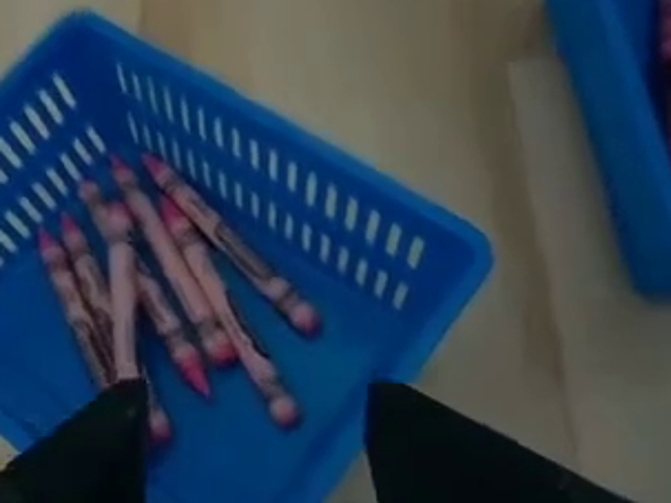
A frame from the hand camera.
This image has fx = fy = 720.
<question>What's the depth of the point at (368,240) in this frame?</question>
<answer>21.4 cm</answer>
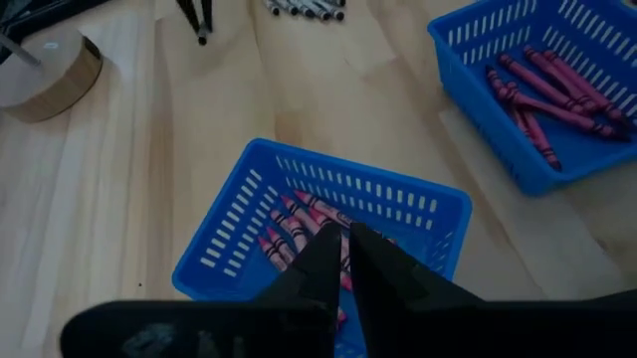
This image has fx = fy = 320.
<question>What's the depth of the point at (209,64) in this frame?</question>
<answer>38.2 cm</answer>
